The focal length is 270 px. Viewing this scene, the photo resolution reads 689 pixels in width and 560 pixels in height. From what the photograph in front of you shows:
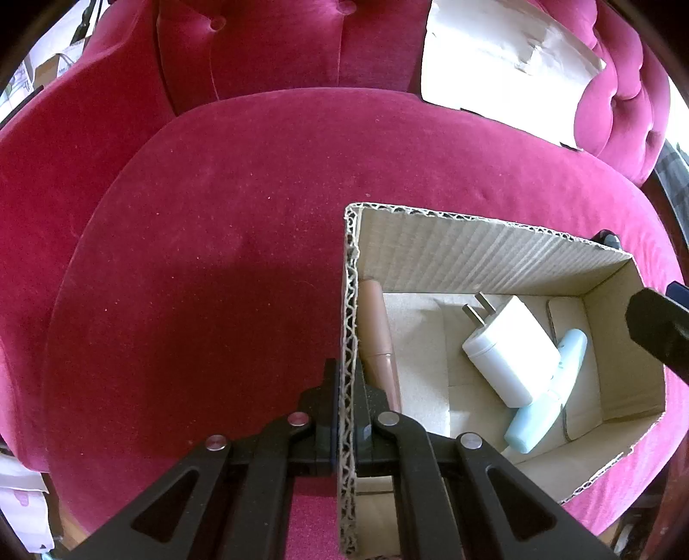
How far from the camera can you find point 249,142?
0.856 feet

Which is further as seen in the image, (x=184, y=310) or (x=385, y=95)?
(x=385, y=95)

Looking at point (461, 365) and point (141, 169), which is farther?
point (141, 169)

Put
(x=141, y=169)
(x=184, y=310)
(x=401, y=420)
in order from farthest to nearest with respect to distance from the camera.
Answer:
(x=141, y=169), (x=184, y=310), (x=401, y=420)

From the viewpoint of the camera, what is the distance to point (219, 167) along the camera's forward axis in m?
0.24

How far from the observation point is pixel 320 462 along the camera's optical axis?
0.06m

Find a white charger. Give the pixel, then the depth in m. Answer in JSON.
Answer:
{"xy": [508, 349], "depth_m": 0.121}

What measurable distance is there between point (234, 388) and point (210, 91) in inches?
18.31

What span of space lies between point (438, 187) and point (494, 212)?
58 millimetres

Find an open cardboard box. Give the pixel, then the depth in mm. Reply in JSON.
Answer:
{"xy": [474, 254], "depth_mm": 136}

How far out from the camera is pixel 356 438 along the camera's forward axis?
6.7 centimetres

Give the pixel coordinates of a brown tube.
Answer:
(379,340)

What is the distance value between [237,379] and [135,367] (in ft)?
0.32

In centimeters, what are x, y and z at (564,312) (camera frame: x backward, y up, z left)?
(-16.1, -2.0, -18.5)

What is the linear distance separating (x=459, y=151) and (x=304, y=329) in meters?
0.25

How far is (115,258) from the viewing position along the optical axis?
0.20 meters

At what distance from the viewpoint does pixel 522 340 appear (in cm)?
12.2

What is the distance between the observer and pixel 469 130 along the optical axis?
0.27 meters

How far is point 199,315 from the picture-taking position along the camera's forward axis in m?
0.17

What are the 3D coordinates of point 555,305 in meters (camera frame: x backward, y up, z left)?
(-0.165, -0.014, -0.175)

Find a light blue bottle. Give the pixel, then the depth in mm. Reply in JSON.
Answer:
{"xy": [547, 396], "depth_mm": 113}
